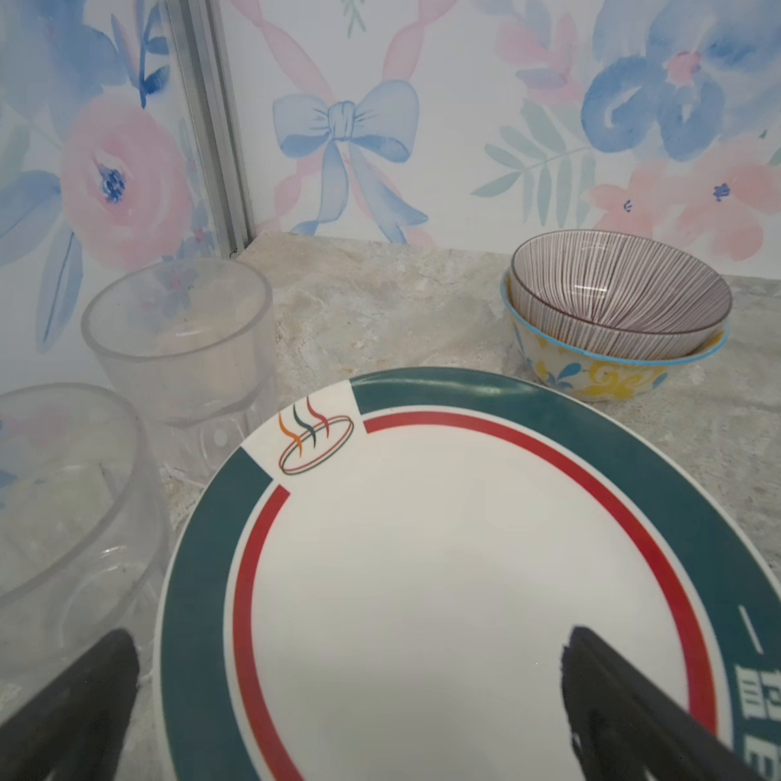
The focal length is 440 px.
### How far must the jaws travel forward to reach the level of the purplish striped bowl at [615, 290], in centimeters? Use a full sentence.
Along the tool axis, the purplish striped bowl at [615, 290] sits beyond the tool tip by 23.2 cm.

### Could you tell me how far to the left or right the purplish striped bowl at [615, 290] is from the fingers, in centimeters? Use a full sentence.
To be in line with the purplish striped bowl at [615, 290], the fingertips should slide 18.3 cm right.

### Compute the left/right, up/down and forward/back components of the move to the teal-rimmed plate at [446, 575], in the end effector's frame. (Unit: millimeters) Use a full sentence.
Measured from the fingertips in gripper coordinates, the teal-rimmed plate at [446, 575] lies 38 mm right, 43 mm down and 60 mm forward.

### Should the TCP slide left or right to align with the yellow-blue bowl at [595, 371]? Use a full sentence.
Horizontally, the yellow-blue bowl at [595, 371] is offset from the gripper to the right.

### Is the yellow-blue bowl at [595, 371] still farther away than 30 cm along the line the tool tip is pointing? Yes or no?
no

